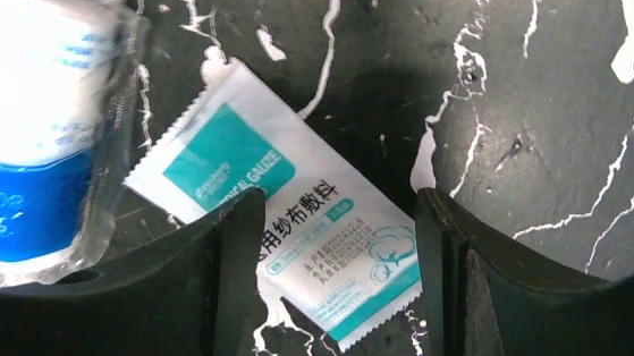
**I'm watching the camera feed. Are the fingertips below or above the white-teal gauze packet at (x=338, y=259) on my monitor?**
The fingertips appear above the white-teal gauze packet at (x=338, y=259) in the photo.

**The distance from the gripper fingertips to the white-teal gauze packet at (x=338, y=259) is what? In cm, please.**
About 2.6 cm straight-line.

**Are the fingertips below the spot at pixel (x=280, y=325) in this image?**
No.

